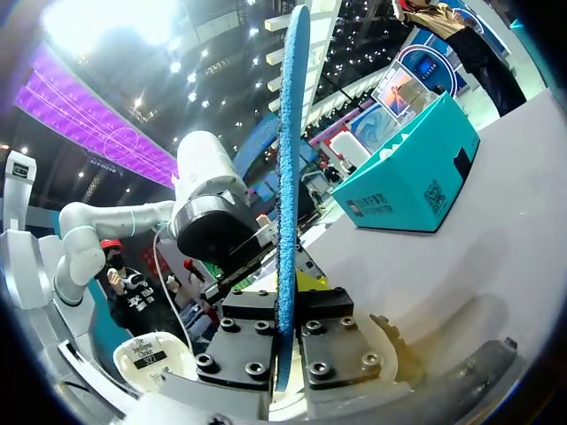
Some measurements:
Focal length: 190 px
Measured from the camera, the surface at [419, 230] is 0.3 meters away.
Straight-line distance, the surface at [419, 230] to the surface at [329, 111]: 8.6 meters.
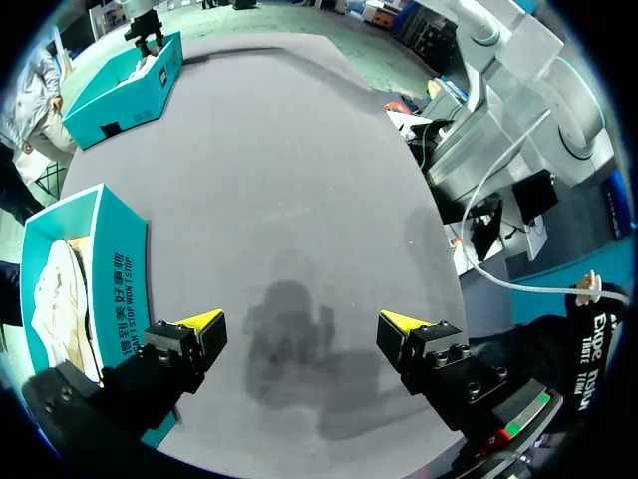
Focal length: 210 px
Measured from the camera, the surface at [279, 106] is 0.4 meters away.
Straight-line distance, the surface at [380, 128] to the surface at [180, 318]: 0.6 meters.
